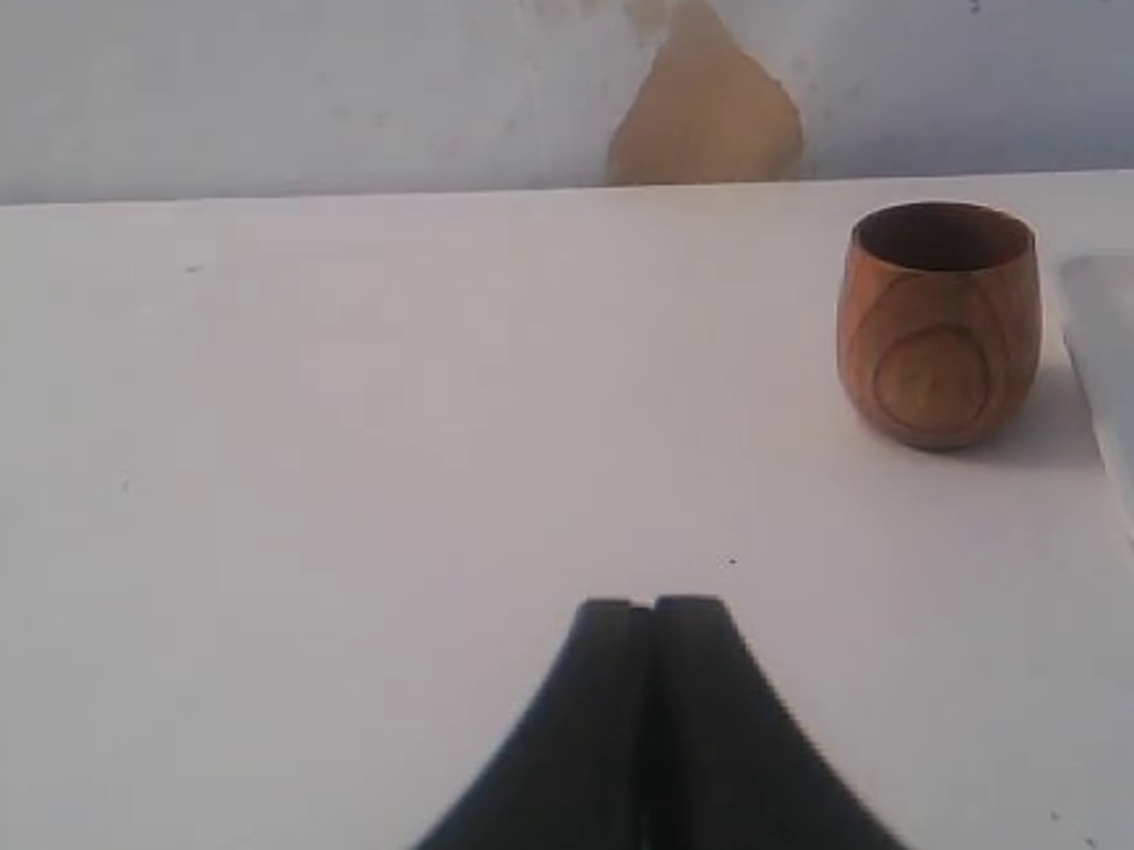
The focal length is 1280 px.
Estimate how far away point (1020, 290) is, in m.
0.460
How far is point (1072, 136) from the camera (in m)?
0.753
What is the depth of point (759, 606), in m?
0.406
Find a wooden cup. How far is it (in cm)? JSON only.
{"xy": [937, 314], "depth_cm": 45.2}
